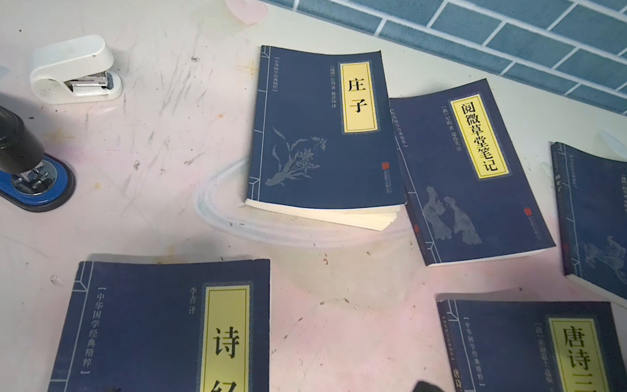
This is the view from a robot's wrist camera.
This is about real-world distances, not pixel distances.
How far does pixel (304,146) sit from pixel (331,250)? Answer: 9cm
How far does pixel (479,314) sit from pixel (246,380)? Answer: 21cm
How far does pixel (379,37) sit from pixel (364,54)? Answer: 15cm
